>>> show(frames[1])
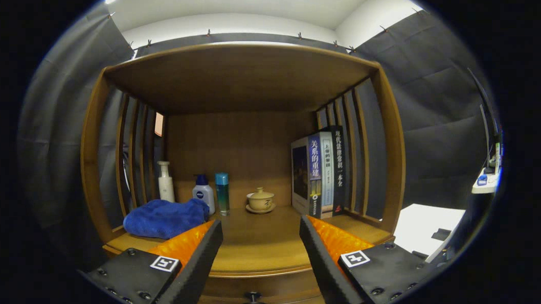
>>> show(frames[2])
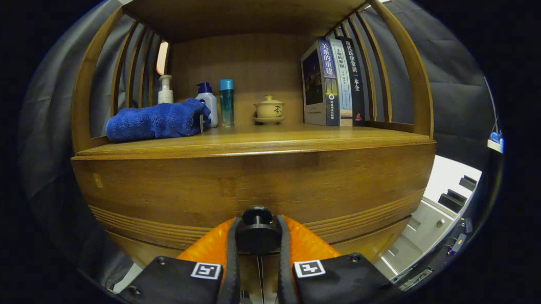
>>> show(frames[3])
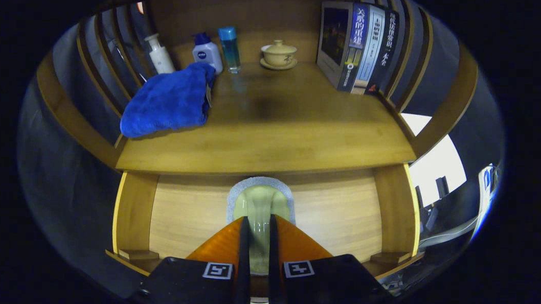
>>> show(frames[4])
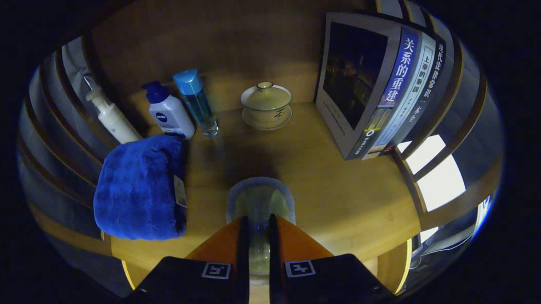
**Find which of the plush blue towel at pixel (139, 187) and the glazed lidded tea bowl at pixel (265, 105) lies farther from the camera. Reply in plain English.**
The glazed lidded tea bowl.

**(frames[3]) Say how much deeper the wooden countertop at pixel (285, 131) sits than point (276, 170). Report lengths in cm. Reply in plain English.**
Depth difference is 3.5 centimeters.

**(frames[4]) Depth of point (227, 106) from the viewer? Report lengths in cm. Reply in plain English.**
That's 31.6 centimeters.

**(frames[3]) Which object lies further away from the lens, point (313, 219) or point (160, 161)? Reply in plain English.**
That's point (313, 219).

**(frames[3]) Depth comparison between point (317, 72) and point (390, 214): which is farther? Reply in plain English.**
Point (317, 72) sits farther back.

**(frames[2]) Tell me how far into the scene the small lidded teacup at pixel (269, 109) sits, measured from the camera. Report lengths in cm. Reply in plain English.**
Approximately 39.0 centimeters.

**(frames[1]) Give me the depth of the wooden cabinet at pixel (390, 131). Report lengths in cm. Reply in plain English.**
Around 23.4 centimeters.

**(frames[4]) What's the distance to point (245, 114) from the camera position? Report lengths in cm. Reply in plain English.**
28.5 centimeters from the camera.

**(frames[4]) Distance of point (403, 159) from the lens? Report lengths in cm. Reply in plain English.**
Maybe 21.7 centimeters.

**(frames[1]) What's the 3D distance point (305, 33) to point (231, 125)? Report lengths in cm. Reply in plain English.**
Looks like 150.7 centimeters.

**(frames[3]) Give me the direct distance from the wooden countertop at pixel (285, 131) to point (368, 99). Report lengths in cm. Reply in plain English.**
Close to 21.6 centimeters.

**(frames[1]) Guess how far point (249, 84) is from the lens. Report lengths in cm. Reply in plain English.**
Depth: 32.6 centimeters.

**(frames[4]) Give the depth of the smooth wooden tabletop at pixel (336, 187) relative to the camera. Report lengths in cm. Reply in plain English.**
Looks like 21.7 centimeters.

